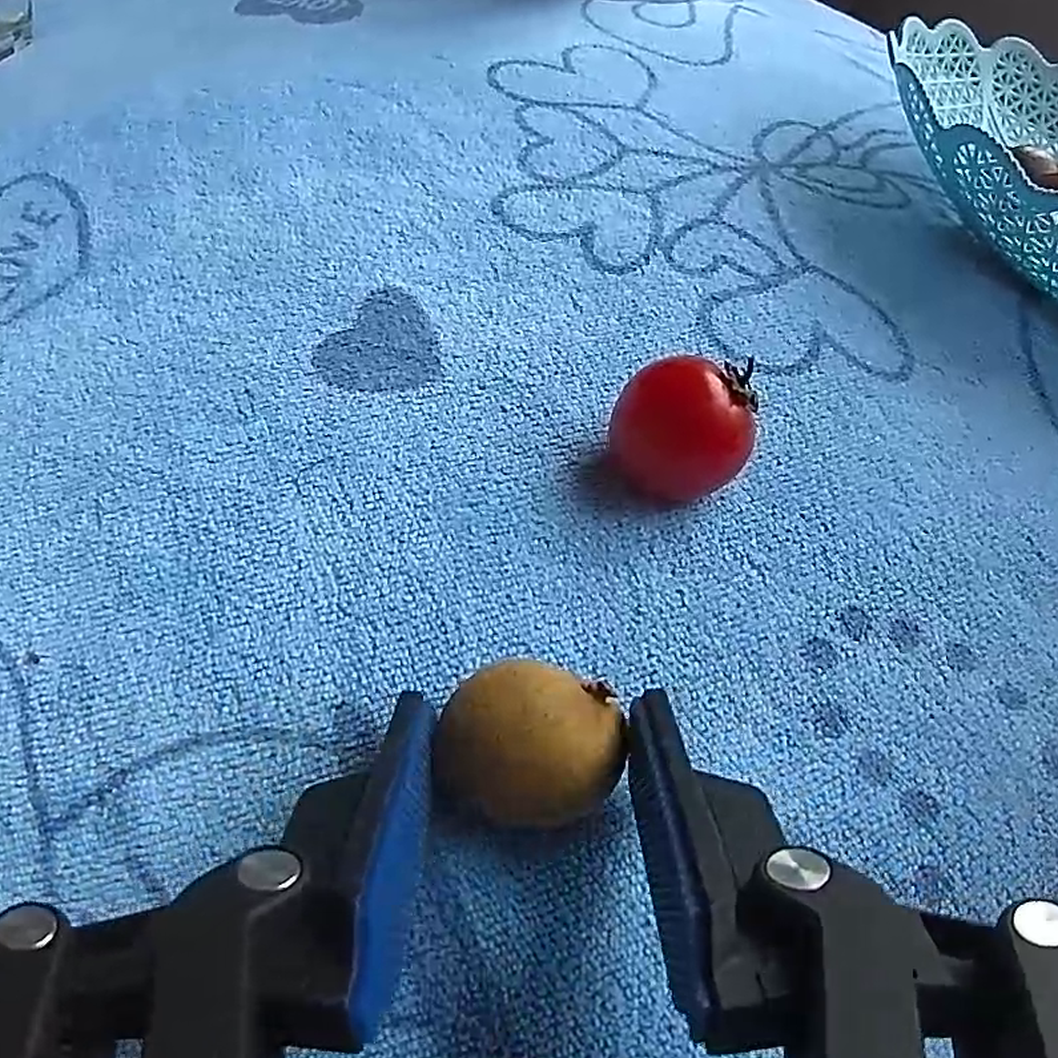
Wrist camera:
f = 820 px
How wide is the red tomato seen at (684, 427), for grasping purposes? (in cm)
2.9 cm

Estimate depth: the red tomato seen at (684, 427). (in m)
0.154 m

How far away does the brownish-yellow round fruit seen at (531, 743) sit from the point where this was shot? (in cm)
11.1 cm

